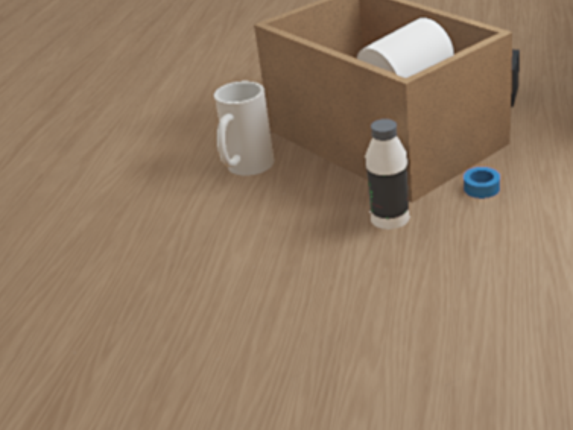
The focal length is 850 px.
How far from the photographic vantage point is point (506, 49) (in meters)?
1.096

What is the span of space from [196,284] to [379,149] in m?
0.262

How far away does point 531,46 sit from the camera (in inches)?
57.10

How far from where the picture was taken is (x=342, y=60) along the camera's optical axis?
107.5 centimetres

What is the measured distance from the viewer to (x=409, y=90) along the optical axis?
100.5 cm

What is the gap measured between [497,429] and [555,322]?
15.8cm

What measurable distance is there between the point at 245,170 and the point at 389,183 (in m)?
0.256

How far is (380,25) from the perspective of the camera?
127.8 cm

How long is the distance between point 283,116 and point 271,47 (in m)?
0.106

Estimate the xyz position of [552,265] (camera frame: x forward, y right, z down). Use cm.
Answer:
(95.0, 30.3, 5.8)

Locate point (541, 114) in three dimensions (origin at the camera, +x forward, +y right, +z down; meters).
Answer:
(1.243, 0.382, -0.150)

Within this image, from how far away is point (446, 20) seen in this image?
3.814 feet

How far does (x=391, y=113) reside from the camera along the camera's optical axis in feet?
3.424

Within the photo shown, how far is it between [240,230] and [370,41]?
41.1 cm

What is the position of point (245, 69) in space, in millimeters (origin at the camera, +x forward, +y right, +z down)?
(1497, -71, -254)

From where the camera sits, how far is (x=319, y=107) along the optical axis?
3.815 ft

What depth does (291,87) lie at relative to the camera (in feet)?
3.932
